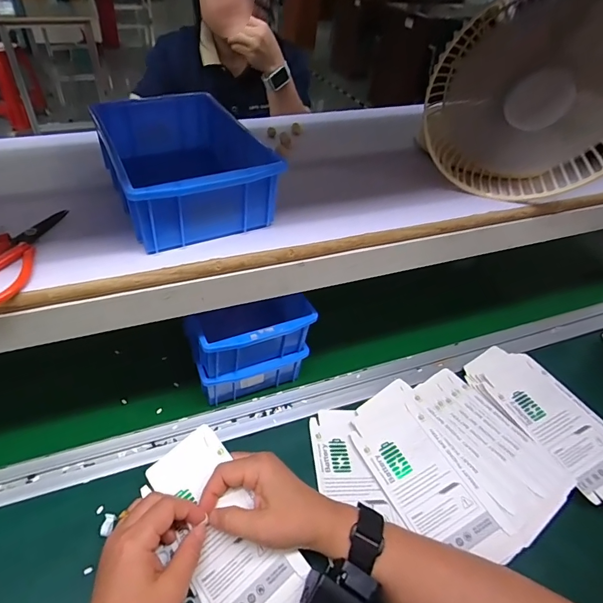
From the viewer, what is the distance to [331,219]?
1.920 feet

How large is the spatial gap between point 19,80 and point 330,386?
2550 millimetres

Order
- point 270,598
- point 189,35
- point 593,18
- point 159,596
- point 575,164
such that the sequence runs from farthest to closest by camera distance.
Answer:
point 189,35 → point 575,164 → point 593,18 → point 270,598 → point 159,596

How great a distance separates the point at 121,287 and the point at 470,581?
358mm

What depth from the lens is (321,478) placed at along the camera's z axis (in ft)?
1.429

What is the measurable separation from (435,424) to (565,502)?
138 millimetres

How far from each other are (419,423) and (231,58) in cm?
87.6

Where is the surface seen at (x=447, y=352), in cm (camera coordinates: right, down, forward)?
(20.2, 7.1, 59.2)

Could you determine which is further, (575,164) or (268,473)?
(575,164)

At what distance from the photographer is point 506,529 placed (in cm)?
41.1

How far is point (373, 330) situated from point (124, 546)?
3.786 feet

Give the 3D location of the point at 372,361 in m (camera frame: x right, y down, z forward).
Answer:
(0.233, 0.203, 1.406)

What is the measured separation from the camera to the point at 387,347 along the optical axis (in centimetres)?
137.8

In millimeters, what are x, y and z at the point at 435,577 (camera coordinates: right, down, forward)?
(103, 218, 335)

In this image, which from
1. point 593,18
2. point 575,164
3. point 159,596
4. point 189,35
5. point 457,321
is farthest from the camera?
point 457,321

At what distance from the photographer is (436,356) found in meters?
0.588

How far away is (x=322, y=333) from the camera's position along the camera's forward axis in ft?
4.698

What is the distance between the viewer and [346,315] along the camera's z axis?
1.391m

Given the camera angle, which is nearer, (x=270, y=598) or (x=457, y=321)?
(x=270, y=598)

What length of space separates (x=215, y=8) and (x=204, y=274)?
2.448ft

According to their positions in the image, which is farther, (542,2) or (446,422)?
(446,422)

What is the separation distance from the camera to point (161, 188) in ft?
0.929

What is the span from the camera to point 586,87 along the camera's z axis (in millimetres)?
417
